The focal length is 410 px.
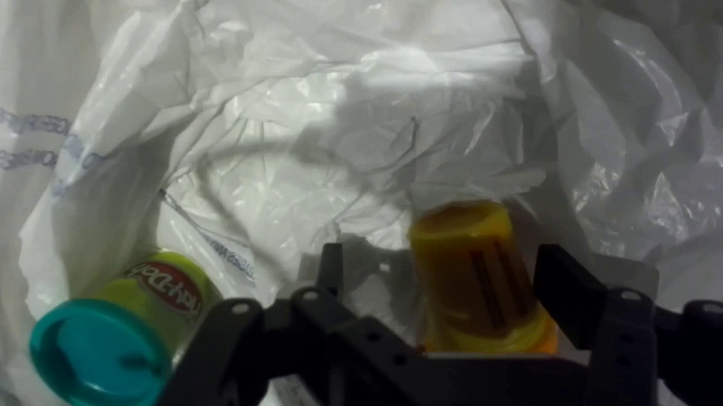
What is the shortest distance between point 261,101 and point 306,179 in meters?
0.04

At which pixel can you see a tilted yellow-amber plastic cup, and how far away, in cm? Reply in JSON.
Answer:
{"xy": [477, 287], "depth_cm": 13.8}

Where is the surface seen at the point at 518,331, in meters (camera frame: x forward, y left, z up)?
(0.137, -0.051, -0.042)

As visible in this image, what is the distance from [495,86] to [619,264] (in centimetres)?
7.3

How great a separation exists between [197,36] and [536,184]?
0.13 meters

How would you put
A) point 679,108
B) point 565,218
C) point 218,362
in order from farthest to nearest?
point 565,218, point 679,108, point 218,362

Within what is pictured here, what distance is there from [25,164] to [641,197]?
0.632 feet

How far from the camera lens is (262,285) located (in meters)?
0.19

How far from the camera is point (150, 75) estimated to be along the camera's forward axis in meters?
0.14

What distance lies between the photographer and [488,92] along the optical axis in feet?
0.49

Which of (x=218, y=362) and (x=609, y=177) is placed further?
(x=609, y=177)

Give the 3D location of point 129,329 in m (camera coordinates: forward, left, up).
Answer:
(0.147, 0.083, -0.044)

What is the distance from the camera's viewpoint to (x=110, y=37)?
0.434 ft

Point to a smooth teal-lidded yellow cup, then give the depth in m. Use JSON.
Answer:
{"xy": [121, 341], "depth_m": 0.151}

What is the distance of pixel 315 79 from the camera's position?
155 millimetres

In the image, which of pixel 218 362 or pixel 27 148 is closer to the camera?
pixel 218 362

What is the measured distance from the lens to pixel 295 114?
16.2 centimetres

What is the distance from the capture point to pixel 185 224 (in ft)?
0.61

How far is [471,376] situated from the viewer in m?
0.09
